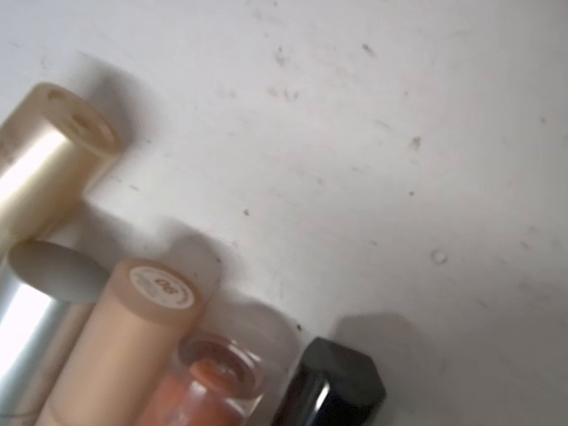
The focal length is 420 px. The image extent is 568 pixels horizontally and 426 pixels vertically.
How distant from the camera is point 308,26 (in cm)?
10.0

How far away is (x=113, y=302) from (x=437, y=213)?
7.4 cm

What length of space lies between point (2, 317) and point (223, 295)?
0.047m

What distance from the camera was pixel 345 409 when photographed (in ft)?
0.262

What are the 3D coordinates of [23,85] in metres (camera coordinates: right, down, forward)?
(-0.064, -0.029, 0.121)

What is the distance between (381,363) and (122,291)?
0.198 ft

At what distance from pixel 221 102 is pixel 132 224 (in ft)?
0.120

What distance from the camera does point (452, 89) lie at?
0.301 ft

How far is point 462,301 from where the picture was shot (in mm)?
92

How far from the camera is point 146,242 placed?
0.370 feet

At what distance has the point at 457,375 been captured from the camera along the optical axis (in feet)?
0.303

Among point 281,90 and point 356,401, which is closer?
point 356,401

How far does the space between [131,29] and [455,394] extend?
0.366 ft

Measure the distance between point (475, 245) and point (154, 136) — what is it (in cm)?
8.0

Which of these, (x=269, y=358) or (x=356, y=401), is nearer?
(x=356, y=401)

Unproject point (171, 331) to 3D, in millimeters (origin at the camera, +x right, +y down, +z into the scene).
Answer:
(-24, 25, 95)

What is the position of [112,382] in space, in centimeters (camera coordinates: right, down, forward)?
(-3.7, 3.6, 9.7)

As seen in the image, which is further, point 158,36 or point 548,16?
point 158,36

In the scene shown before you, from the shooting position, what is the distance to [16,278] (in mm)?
98

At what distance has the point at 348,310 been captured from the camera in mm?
99

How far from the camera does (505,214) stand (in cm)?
8.9
